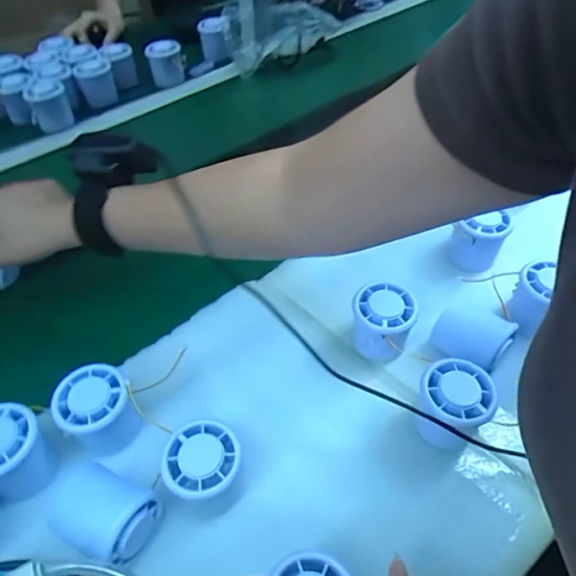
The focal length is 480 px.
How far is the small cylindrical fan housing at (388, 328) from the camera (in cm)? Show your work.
Edges: (384, 282), (384, 363)
Actual size ≈ 7.4 cm
Size in pixels = 363 - 282 = 81 px
Depth = focal length * actual size / size in pixels = 480 * 7.4 / 81 = 43.9 cm
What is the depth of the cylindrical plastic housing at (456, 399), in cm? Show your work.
Edges: (456, 358), (456, 451)
Actual size ≈ 7.4 cm
Size in pixels = 451 - 358 = 93 px
Depth = focal length * actual size / size in pixels = 480 * 7.4 / 93 = 38.2 cm
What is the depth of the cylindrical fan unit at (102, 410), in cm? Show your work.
Edges: (76, 369), (114, 453)
Actual size ≈ 7.4 cm
Size in pixels = sqrt((114 - 76)^2 + (453 - 369)^2) = 92 px
Depth = focal length * actual size / size in pixels = 480 * 7.4 / 92 = 38.6 cm
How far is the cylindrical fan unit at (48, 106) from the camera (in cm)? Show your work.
Edges: (38, 80), (57, 132)
Actual size ≈ 8.4 cm
Size in pixels = sqrt((57 - 38)^2 + (132 - 80)^2) = 55 px
Depth = focal length * actual size / size in pixels = 480 * 8.4 / 55 = 73.3 cm
